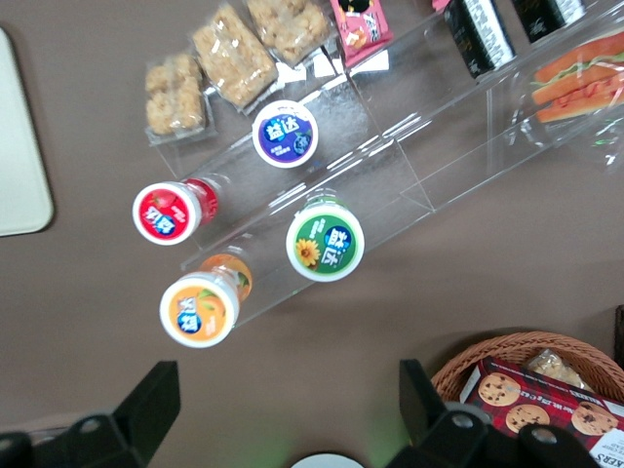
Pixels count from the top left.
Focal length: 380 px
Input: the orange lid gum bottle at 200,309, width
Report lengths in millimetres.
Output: 50 mm
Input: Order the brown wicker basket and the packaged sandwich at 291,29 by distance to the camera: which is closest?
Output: the packaged sandwich
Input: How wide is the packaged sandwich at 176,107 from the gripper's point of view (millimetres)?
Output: 64 mm
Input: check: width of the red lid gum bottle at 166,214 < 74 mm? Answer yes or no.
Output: yes
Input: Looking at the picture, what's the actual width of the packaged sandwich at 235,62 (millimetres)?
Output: 73 mm
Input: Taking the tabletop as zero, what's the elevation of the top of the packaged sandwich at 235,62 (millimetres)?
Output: 54 mm
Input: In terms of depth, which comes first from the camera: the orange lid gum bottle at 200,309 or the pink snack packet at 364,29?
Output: the orange lid gum bottle
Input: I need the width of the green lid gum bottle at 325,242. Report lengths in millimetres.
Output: 57 mm
